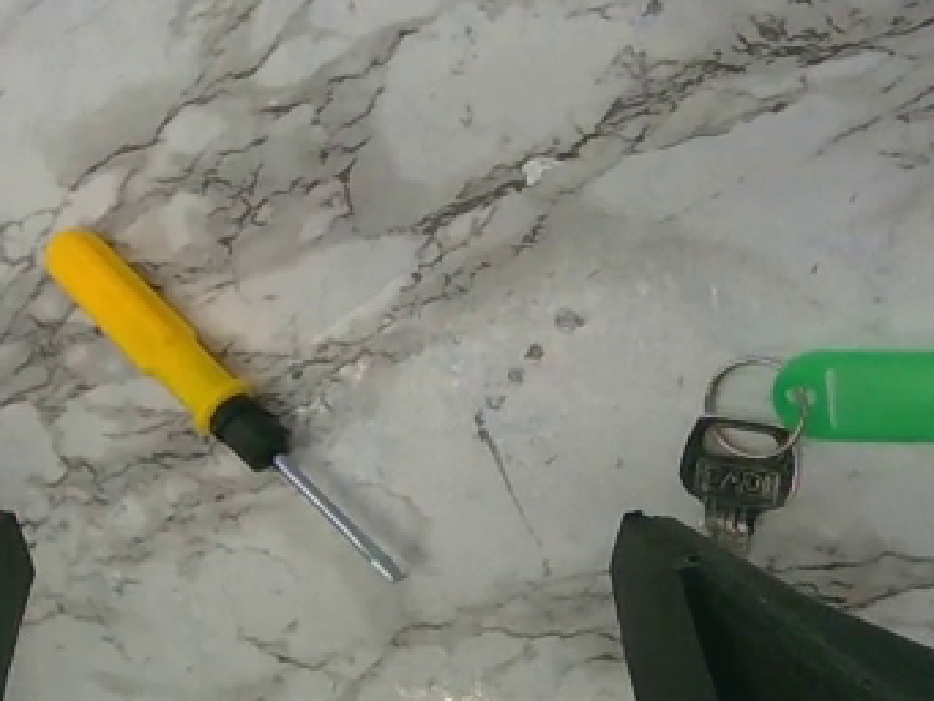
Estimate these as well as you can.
Q1. Looking down the gripper's axis, how far ahead of the tips is the green tag (mm)?
A1. 61 mm

Q2. What's the left-right separation from the fingertips to the green tag (mm)?
A2. 111 mm right

Q3. In which direction and by how much should the end effector translate sideways to align with the key near (738, 489) (mm)?
A3. 92 mm right

Q4. Is the yellow screwdriver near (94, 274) sitting left or right of the fingertips?
A4. left

Q5. What forward advance puts the fingertips level with the key near (738, 489) (mm)?
A5. 58 mm

